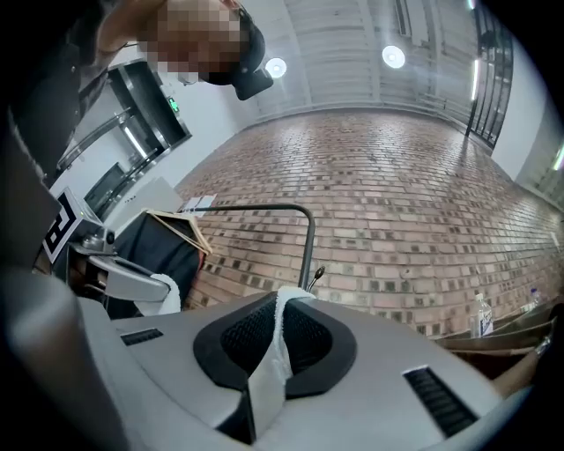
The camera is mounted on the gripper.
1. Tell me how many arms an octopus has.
An octopus has eight arms.
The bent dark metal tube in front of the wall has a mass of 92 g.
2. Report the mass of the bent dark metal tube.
The bent dark metal tube has a mass of 92 g.
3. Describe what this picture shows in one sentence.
A fisheye view shows grey equipment with a black-rimmed opening and a white strip of cloth in front of a brick wall, with a person in a dark cap leaning in at the upper left.
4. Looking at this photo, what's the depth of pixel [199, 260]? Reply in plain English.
The camera is separated from pixel [199, 260] by 2.3 ft.
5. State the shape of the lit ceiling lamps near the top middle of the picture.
The lamps are round.
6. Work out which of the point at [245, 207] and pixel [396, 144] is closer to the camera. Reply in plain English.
For the point at [245, 207] versus pixel [396, 144], closer to the camera is the point at [245, 207].
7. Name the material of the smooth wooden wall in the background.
It's brick, not wood.
